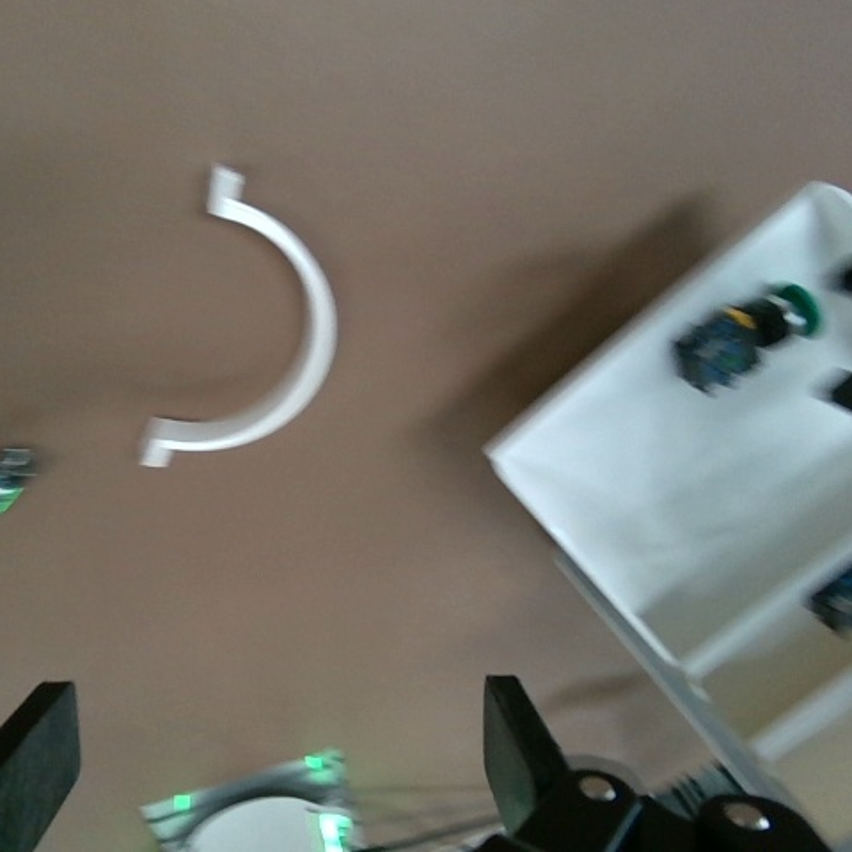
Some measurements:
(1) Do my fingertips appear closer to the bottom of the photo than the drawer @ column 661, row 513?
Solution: Yes.
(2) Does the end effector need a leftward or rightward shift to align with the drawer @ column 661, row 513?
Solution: Aligning the TCP with the drawer @ column 661, row 513 requires a shift to the right.
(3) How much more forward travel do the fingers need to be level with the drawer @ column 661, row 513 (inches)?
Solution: Ignoring sideways offset, the drawer @ column 661, row 513 is ahead of the fingertips along the gripper's pointing direction by 13.7 inches.
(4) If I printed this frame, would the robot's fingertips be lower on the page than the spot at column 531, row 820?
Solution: No.
